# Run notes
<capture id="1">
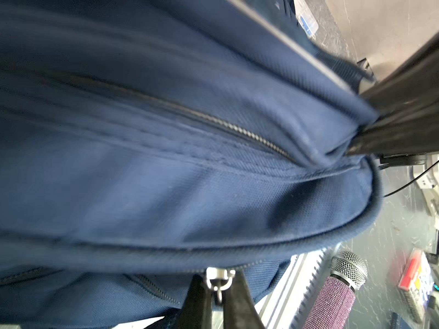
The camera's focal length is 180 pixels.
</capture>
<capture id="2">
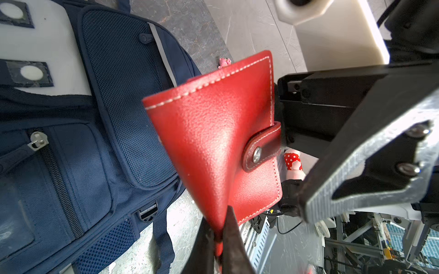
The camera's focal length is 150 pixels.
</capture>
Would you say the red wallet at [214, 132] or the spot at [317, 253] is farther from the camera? spot at [317, 253]
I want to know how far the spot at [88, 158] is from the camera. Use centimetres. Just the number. 16.2
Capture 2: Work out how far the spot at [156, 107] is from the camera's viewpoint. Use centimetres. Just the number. 6.2
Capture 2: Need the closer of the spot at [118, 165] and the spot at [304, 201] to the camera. spot at [304, 201]
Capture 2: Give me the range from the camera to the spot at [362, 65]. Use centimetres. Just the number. 9.1
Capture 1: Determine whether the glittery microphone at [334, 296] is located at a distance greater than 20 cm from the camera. Yes
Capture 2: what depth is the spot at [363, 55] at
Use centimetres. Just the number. 8.9
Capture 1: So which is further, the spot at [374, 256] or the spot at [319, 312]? spot at [374, 256]
